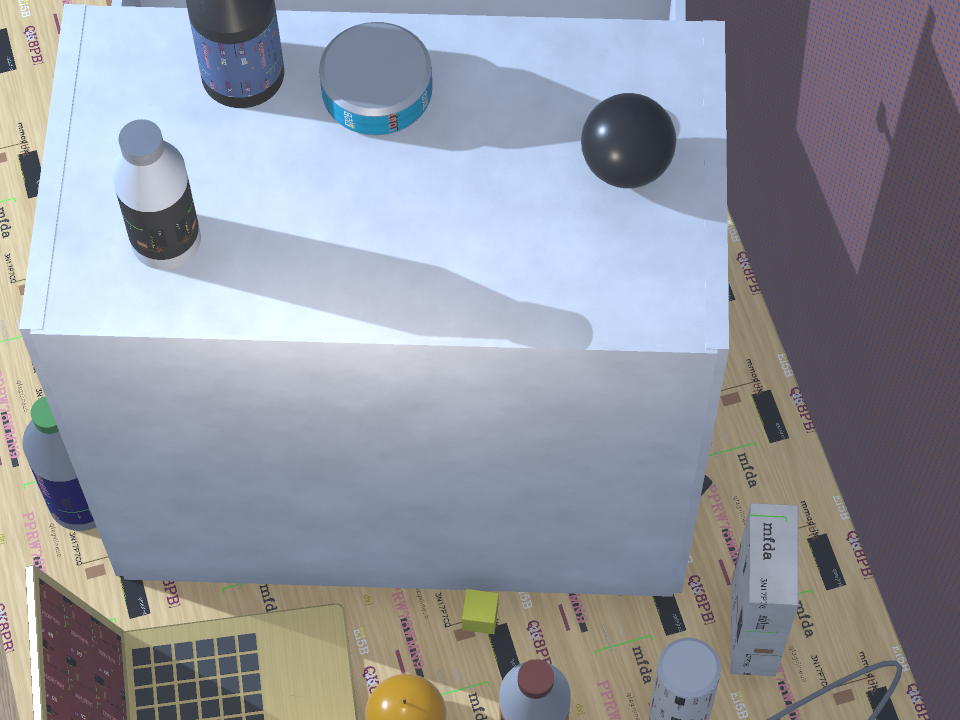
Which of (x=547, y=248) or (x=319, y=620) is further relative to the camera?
(x=319, y=620)

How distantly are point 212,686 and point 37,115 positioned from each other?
64.2cm

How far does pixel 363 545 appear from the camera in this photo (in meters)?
2.067

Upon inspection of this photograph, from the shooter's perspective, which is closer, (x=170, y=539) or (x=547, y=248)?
(x=547, y=248)

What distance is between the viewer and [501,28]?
6.042 feet

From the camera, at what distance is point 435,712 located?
80.54 inches

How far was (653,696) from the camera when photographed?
2040 mm

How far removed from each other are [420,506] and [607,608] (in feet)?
0.828

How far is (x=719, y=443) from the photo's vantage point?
7.279 feet

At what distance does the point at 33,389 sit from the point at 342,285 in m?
0.608

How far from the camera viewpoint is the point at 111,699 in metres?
2.057

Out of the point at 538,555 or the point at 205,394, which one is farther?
the point at 538,555

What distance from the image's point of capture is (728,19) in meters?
2.632

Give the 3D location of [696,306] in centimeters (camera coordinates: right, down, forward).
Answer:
(15.8, -3.9, 173.1)

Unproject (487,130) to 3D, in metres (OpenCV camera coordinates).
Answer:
(0.006, -0.174, 1.800)

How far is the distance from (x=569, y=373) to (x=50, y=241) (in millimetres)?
397

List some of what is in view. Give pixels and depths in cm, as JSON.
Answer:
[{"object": "ball", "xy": [628, 140], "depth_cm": 171.8}, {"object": "bottle", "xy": [155, 197], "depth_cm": 165.8}]

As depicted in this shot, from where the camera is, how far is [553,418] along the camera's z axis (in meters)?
1.822
